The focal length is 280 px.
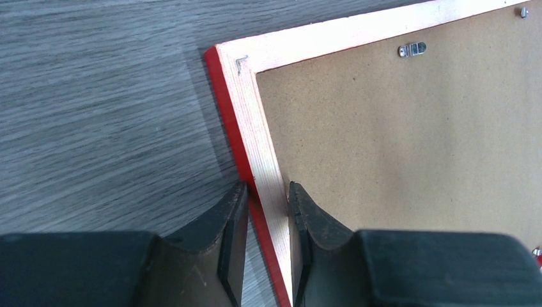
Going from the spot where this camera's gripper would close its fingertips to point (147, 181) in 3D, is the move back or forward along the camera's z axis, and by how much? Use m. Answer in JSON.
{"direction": "back", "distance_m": 0.021}

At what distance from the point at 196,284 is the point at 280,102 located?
108 mm

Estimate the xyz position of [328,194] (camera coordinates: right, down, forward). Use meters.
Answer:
(0.035, 0.024, 0.170)

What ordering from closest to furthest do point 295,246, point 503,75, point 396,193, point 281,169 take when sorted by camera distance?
point 295,246
point 281,169
point 396,193
point 503,75

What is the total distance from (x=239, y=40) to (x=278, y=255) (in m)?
0.115

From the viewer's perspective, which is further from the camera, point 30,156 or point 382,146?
point 382,146

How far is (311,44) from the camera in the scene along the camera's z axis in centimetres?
14.7

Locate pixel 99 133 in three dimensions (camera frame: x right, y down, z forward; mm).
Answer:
(-73, -9, 117)

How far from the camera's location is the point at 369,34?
165 mm

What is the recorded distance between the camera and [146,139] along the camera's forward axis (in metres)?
0.126

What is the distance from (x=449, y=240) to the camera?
3.4cm

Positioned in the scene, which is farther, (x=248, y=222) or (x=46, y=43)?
(x=248, y=222)

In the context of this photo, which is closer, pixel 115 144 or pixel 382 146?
pixel 115 144

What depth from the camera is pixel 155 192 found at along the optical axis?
13.1 centimetres

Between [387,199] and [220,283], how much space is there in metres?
0.158

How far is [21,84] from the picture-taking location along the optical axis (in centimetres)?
10.3

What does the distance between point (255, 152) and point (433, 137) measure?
0.502 ft

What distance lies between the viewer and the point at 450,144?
0.225 meters

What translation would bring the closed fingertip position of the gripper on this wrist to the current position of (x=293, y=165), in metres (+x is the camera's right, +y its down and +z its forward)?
(0.015, -0.012, 0.006)

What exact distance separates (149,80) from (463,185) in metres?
0.262

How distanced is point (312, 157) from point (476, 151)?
18.2 cm

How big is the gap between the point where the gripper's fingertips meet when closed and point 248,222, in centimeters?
2.3

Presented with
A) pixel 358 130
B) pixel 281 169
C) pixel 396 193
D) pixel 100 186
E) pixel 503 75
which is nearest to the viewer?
pixel 100 186

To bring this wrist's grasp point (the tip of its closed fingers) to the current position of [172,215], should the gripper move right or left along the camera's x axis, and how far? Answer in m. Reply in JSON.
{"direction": "left", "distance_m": 0.046}

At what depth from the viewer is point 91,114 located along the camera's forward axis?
4.52 inches

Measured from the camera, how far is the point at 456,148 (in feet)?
0.753

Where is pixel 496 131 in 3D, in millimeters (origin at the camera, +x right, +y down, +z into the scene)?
(214, -23, 259)
